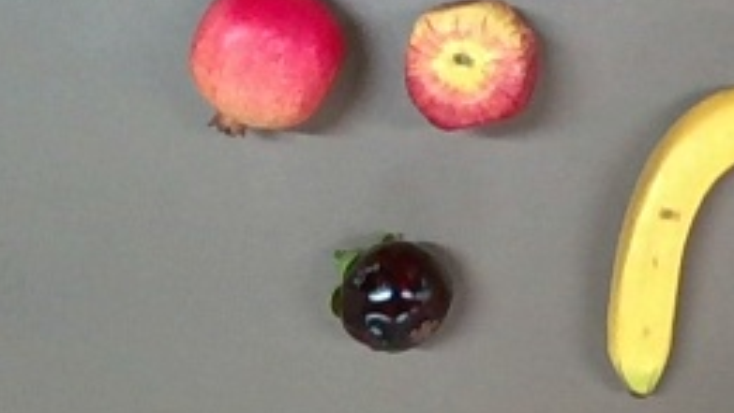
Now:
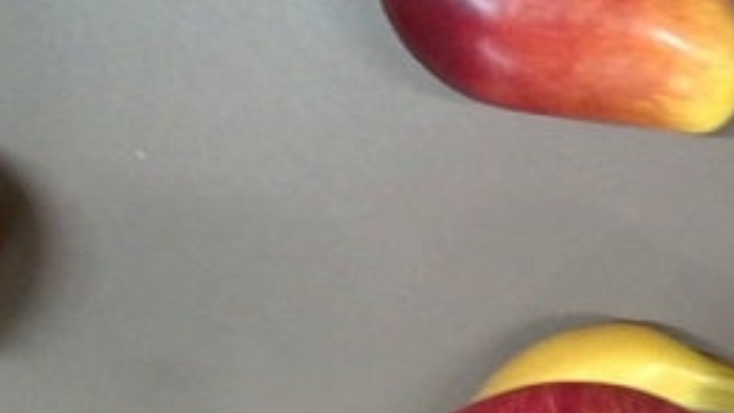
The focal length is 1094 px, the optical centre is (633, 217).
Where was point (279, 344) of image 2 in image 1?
[526, 117]
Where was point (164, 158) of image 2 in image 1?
out of view
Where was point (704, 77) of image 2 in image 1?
out of view
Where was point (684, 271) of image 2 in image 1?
out of view
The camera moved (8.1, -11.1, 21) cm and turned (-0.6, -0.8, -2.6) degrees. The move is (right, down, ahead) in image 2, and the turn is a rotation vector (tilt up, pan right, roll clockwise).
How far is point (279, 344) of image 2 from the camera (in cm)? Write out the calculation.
Match in image 1: (526, 117)
Lens distortion: small
With the camera's turn undone = (526, 117) rotated by (0.6, 0.8, 2.6) degrees = (546, 101)
Disparity in x = 546 - 279 = 267 px
Pixels from centre = 546 - 633 = -87 px
Depth = (focal length * move right - pixels from centre * move ahead) / disparity = (1094 * 8.1 - (-87) * 21) / 267 = (8861.4 - (-1827)) / 267 = 10688.4 / 267 = 40.0 cm
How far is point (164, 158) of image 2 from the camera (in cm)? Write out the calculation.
Match in image 1: out of view, so can't triangulate
Depth ~ 38.9 cm
